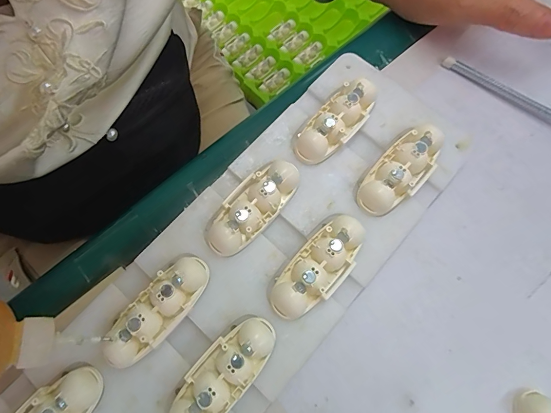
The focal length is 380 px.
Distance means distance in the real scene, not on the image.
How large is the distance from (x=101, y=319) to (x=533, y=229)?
0.254m

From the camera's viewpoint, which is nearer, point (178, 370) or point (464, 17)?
point (178, 370)

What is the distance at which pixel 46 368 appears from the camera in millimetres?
180

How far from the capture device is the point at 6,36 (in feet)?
0.648

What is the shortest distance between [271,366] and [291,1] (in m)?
0.612

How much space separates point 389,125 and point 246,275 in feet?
0.409

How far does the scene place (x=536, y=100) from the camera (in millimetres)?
265

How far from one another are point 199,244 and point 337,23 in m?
0.597

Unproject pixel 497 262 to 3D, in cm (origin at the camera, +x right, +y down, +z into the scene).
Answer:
(12.8, 3.2, 24.0)

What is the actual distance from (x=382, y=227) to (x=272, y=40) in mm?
495

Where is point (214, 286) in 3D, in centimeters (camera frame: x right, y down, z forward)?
(-3.3, 4.2, 19.9)

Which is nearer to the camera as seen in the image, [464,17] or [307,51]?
[464,17]

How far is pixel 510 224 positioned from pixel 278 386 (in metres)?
0.169

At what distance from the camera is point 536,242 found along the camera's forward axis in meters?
0.245

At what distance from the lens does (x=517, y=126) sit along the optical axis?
26.7 centimetres

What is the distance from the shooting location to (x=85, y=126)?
265 mm

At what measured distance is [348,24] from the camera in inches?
25.93

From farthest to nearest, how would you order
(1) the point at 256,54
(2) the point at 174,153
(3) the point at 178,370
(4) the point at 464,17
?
(1) the point at 256,54
(2) the point at 174,153
(4) the point at 464,17
(3) the point at 178,370

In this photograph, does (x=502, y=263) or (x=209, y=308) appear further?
(x=502, y=263)

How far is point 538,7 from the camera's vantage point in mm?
233

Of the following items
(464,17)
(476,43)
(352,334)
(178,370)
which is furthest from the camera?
(476,43)

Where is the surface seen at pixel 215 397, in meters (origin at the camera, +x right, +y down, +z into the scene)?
(-0.028, 0.085, 0.172)

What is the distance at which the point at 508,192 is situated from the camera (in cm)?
25.3
